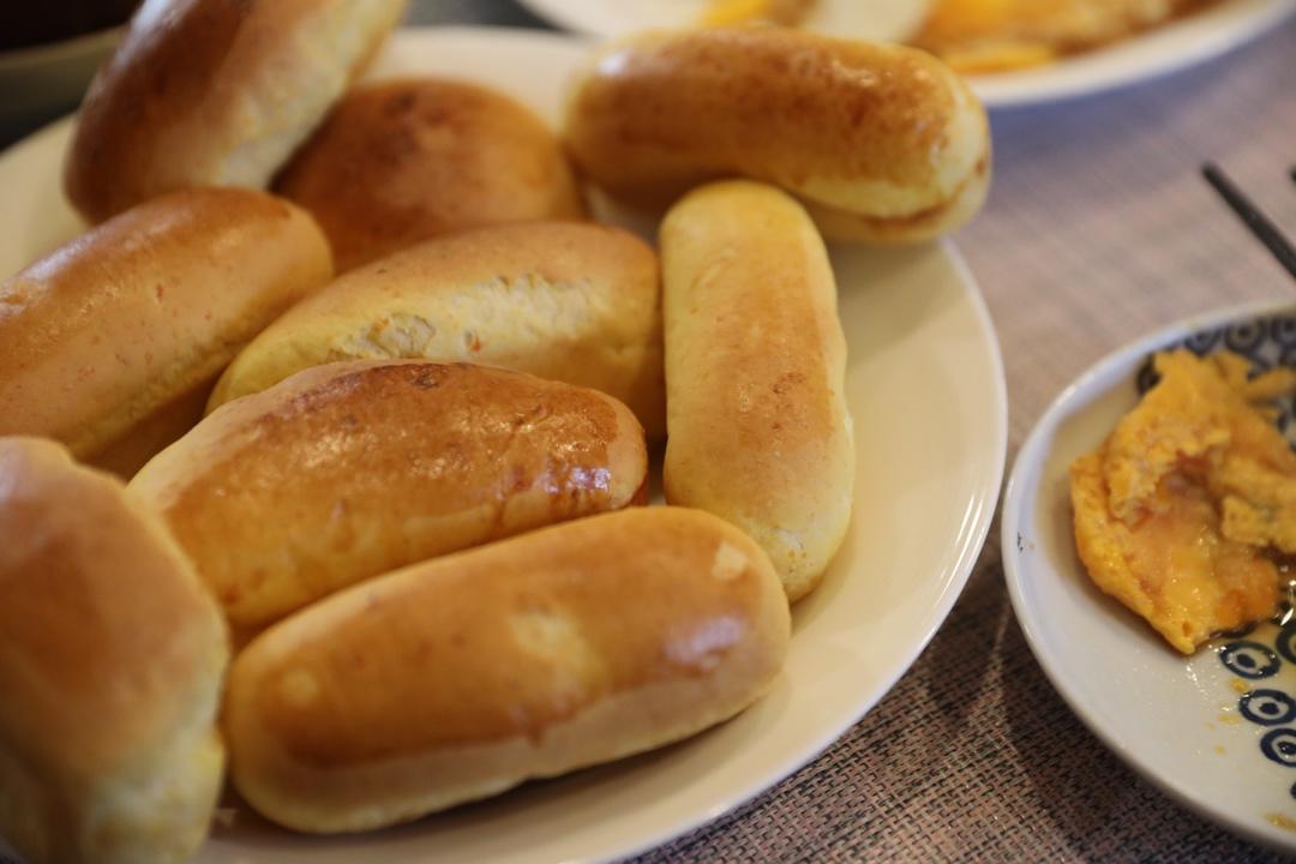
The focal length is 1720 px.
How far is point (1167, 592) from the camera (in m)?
0.421
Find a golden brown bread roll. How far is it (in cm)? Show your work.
Pixel: (502, 670)
Endpoints: (229, 748), (778, 585)
Size in pixels = √((778 - 229)² + (748 - 585)²) = 573 px
Actual size ≈ 11.5 cm
Distance = focal length × actual size / size in pixels = 1720 × 11.5 / 573 = 34.5 cm
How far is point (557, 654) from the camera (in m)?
0.345
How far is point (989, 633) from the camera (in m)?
0.433
